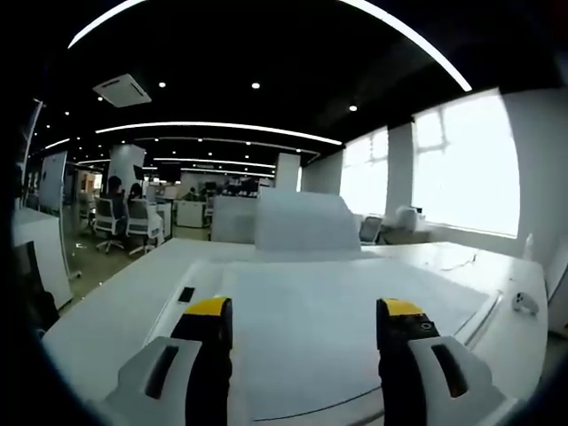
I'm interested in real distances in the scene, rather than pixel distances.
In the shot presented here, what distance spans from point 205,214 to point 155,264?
476.6 cm

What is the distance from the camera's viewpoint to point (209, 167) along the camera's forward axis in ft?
16.268

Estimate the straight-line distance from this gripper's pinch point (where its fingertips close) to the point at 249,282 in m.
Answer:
0.110

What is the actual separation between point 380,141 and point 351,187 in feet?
4.922

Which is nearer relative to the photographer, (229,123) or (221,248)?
(221,248)

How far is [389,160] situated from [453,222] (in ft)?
5.998

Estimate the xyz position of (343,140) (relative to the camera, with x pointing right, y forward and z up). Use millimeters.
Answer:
(1174, 4836, 2006)

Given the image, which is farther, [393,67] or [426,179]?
[426,179]

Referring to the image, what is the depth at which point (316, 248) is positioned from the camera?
361 millimetres

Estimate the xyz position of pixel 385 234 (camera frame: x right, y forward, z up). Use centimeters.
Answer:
(131.5, 269.5, -32.6)

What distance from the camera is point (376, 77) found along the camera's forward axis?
2.180m

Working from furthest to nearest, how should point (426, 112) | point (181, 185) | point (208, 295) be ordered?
point (181, 185), point (426, 112), point (208, 295)

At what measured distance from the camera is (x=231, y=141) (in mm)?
4723

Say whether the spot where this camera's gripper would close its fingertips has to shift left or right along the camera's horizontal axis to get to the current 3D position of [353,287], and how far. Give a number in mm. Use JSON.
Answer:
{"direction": "right", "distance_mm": 70}

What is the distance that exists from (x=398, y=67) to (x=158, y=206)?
4.466 m

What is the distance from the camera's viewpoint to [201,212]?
4.704 metres

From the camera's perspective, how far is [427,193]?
243.0 cm

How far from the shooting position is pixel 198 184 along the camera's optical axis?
4.899 m

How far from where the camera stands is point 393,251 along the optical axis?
3.602 ft

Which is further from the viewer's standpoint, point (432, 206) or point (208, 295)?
point (432, 206)

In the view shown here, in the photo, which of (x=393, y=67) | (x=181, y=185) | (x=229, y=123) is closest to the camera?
(x=393, y=67)

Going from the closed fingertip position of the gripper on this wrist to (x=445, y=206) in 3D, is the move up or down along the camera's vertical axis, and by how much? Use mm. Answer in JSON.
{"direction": "up", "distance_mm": 152}

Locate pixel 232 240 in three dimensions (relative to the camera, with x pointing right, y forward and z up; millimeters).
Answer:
(-418, 1095, -162)

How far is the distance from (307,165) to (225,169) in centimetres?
271.5

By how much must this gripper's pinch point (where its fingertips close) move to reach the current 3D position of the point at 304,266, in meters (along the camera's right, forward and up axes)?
(0.010, 0.158, -0.031)

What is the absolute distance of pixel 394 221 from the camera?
2541 millimetres

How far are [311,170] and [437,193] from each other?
4466 millimetres
